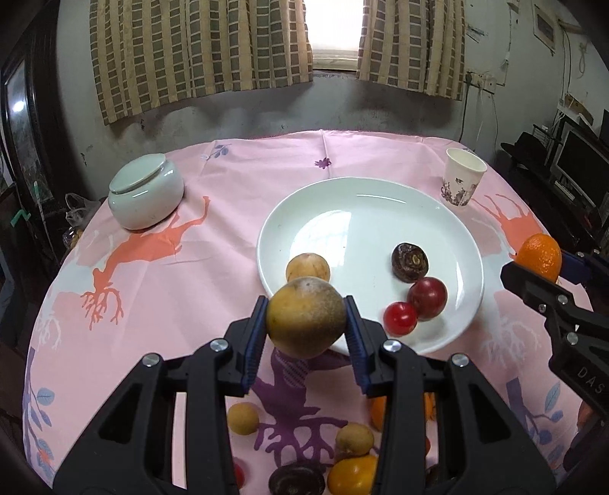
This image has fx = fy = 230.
distance from camera to pixel (211, 80)? Use centimeters. Don't use digits. Sixty-two centimetres.
Which of pixel (189, 115) and pixel (368, 289) is the camera farther from? Pixel (189, 115).
More than 200 centimetres between the camera and pixel (398, 102)? Answer yes or no. No.
Give me the depth of pixel (505, 232). Use centimeters. Don't use digits. Twenty-seven centimetres.
Report the depth value at pixel (385, 430). Use centimeters. Don't use digits. Four centimetres.
What is the depth value of pixel (257, 343)? Use centimeters. Don't use digits. Nine centimetres.
